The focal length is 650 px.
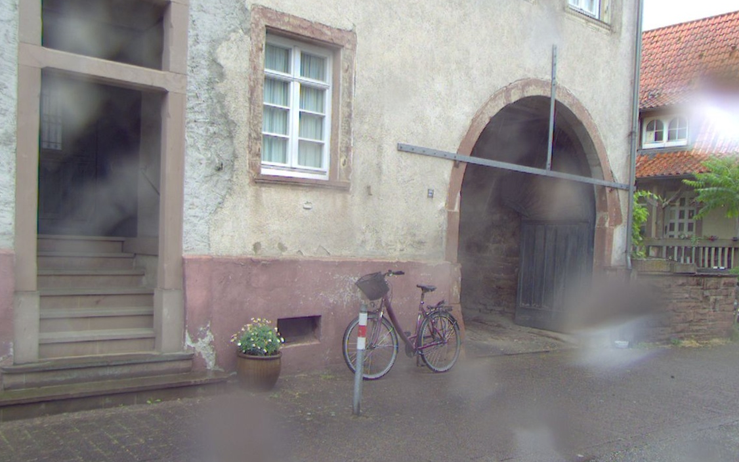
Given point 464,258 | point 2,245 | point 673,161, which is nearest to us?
point 2,245

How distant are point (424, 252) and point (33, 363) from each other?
4.77 metres

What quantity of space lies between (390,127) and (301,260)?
2023mm

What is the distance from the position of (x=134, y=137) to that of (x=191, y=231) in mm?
2103

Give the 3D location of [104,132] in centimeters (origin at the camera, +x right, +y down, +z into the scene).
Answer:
(-309, -110, 739)

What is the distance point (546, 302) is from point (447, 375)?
16.3 feet

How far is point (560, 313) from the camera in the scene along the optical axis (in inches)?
457

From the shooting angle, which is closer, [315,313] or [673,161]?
[315,313]

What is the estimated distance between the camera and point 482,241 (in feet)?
43.2

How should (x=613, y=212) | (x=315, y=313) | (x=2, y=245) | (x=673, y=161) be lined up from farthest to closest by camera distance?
(x=673, y=161) > (x=613, y=212) > (x=315, y=313) > (x=2, y=245)

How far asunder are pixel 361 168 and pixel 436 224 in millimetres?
1446

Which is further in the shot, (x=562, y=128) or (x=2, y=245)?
(x=562, y=128)

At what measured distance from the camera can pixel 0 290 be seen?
16.5 ft

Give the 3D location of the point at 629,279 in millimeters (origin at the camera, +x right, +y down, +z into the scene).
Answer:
(4482, 823, 11518)

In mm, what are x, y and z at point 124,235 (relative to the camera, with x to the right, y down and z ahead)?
(-2804, 50, 7216)

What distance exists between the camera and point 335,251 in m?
7.33

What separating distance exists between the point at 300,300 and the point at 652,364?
518cm

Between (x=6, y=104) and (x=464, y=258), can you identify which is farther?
(x=464, y=258)

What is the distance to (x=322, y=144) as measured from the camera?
748cm

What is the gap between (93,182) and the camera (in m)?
7.31

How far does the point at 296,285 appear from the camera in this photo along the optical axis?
691 cm

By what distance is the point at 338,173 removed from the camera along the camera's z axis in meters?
7.41

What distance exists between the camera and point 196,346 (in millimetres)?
6178
